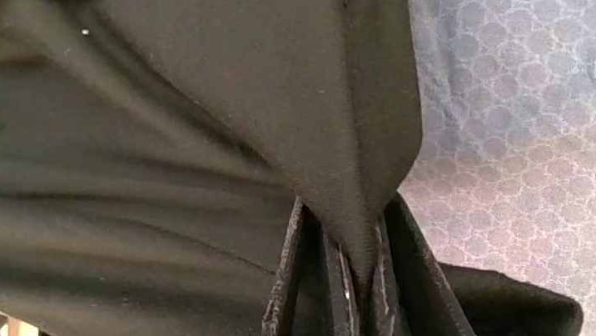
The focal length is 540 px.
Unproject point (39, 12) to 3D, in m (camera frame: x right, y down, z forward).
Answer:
(-0.078, -0.047, 0.165)

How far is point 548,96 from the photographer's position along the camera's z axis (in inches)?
5.98

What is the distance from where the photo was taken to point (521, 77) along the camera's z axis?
0.153m

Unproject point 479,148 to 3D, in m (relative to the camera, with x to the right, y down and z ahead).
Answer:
(0.055, -0.006, 0.162)

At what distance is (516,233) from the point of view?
16.6cm

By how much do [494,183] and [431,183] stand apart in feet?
0.063

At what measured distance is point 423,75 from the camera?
0.541 ft

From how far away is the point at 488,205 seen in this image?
0.547ft

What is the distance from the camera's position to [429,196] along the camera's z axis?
173 millimetres

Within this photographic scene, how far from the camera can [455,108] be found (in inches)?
6.38

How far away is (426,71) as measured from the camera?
0.164 m

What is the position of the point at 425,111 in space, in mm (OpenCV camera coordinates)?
(39, -17, 167)

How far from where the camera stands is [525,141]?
0.515 feet
